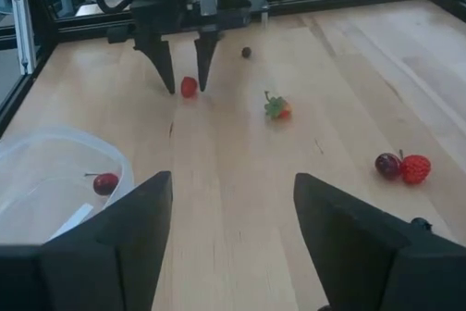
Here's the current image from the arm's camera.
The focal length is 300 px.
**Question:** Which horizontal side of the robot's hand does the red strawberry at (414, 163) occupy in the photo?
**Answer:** right

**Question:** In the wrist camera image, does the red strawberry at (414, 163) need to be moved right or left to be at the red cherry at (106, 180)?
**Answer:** left

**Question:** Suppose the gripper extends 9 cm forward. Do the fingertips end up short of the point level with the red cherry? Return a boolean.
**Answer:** true

